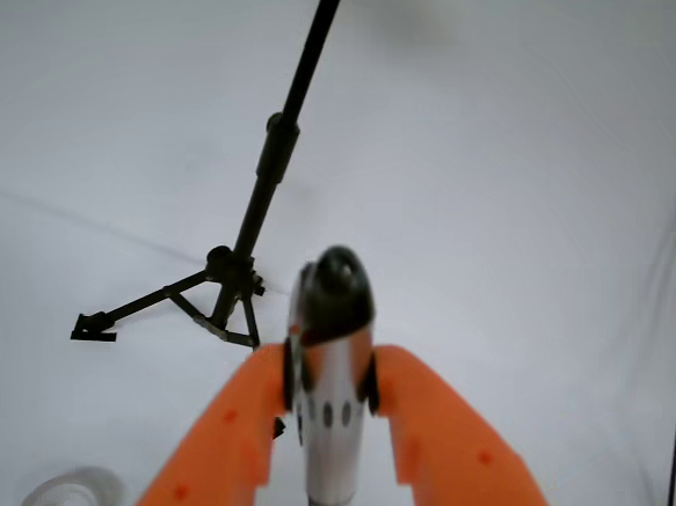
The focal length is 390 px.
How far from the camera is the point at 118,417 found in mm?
290

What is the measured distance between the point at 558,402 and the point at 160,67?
56.8cm

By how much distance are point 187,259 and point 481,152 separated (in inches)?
12.52

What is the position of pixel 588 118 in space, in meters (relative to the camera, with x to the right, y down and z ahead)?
(0.222, -0.120, 0.351)

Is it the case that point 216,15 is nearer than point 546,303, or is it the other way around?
point 216,15

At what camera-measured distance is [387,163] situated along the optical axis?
14.77 inches

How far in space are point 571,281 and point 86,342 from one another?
0.476 meters

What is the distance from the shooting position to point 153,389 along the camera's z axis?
0.315 metres

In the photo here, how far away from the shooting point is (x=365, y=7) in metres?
0.314

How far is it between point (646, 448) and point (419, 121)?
1.681ft

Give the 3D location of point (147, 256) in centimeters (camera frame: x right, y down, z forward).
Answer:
(-19.9, 0.4, 41.7)

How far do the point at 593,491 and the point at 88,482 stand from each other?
472mm

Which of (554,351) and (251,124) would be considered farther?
(554,351)

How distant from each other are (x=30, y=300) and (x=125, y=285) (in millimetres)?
73

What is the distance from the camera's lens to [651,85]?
335mm

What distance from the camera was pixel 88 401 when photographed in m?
0.290

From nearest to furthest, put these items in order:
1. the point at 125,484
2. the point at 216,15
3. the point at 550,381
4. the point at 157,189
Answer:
1. the point at 125,484
2. the point at 216,15
3. the point at 157,189
4. the point at 550,381

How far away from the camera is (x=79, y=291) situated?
1.171 feet

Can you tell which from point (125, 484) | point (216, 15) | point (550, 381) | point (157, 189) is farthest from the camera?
point (550, 381)

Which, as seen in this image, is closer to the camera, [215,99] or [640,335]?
[215,99]

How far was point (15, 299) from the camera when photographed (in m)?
0.327

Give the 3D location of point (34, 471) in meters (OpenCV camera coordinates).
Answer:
(-0.190, 0.137, 0.244)

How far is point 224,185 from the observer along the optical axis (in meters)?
0.392
